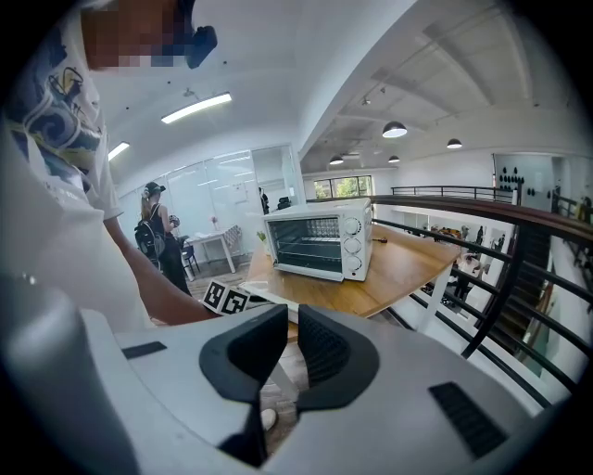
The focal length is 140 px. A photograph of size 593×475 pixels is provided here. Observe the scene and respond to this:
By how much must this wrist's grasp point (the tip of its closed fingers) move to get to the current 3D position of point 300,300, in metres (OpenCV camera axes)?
(0.020, 0.162, 0.339)

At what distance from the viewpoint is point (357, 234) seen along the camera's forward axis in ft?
1.300

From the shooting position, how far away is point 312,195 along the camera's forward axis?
4.823 m

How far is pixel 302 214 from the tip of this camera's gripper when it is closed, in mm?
395

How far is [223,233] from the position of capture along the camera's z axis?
7.600 ft

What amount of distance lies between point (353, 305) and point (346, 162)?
5439mm

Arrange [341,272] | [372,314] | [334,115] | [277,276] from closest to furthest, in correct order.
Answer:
[372,314]
[341,272]
[277,276]
[334,115]

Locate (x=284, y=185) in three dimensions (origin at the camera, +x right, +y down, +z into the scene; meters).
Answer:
(-0.308, -1.308, 3.470)

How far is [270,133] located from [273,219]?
309.9cm

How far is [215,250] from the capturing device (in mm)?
3025

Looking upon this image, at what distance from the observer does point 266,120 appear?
2.533m

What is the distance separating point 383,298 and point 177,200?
12.928ft

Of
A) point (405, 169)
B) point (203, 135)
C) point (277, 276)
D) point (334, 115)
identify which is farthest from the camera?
point (405, 169)

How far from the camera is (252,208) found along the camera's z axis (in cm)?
312.8

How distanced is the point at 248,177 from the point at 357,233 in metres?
3.157

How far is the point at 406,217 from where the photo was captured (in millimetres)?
4076

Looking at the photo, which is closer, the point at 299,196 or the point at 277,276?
the point at 277,276

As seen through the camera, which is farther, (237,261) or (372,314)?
(237,261)

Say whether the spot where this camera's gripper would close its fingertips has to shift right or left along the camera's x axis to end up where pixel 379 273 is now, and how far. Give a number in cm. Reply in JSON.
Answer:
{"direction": "right", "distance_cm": 32.5}

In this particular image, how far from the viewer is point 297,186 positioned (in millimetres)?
3142

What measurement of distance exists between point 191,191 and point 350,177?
203.39 inches

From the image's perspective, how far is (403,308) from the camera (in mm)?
957

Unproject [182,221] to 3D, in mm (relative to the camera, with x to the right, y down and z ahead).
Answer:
(-2684, -348, 2766)

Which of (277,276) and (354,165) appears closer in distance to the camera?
(277,276)

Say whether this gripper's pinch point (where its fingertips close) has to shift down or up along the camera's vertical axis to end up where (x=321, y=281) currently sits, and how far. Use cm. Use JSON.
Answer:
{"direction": "down", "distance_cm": 12.2}

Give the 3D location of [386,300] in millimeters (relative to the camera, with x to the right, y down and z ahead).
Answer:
(271, 194, 360)

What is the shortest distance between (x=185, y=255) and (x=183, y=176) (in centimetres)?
179.2
